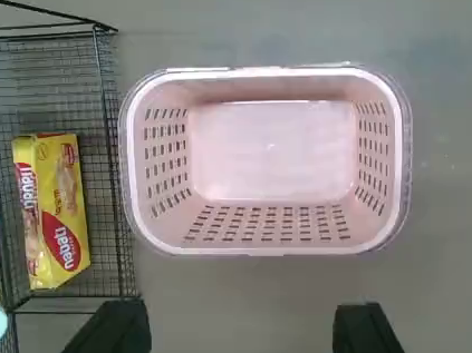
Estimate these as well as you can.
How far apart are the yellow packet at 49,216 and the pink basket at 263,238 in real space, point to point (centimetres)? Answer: ~29.2 centimetres
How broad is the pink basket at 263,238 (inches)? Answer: Around 7.8 inches across.
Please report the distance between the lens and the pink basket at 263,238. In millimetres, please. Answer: 494 millimetres, roughly.
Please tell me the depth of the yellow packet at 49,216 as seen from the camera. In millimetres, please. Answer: The depth is 564 millimetres.
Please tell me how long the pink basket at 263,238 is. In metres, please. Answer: Around 0.299 metres long.
